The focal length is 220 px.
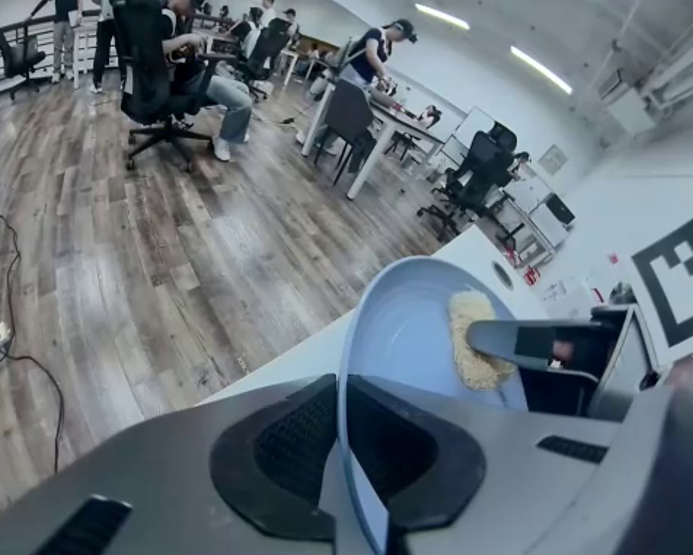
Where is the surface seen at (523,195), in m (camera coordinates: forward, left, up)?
(2.033, -2.006, 0.902)

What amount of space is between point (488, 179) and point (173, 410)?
102.65 inches

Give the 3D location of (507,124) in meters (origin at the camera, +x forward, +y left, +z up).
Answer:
(3.385, -3.334, 3.091)

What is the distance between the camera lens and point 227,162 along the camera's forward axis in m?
1.365

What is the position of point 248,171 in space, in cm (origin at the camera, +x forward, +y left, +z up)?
(141.1, 70.9, 77.2)

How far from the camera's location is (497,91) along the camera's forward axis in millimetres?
3154

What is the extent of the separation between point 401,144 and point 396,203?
87.65 inches

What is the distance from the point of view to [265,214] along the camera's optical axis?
1241 millimetres

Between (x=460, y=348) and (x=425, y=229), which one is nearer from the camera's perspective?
(x=460, y=348)

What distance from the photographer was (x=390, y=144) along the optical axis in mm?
3387

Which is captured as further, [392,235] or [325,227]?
[392,235]

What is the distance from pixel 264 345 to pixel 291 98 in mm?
4195

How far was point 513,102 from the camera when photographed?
10.120 feet

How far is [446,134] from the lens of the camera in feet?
13.963

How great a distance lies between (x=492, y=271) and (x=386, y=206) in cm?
184.3

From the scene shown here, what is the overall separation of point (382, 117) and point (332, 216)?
80.7cm

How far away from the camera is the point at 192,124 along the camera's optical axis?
1.016 m

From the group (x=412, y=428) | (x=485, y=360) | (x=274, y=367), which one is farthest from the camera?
(x=485, y=360)

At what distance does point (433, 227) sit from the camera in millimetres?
2306

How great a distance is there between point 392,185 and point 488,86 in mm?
3782

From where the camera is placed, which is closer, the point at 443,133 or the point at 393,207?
the point at 393,207

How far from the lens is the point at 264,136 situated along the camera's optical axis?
6.050 feet

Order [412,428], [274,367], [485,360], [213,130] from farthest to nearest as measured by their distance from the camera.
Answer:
1. [213,130]
2. [485,360]
3. [274,367]
4. [412,428]
